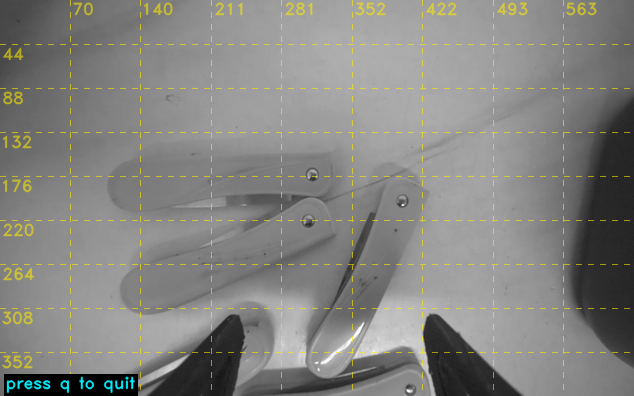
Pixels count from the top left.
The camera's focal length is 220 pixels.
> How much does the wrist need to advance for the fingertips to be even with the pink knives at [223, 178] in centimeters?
2.9 centimeters.
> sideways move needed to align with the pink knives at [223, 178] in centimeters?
4.6 centimeters to the left.
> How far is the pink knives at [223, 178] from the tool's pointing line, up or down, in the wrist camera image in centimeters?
5.2 centimeters up.
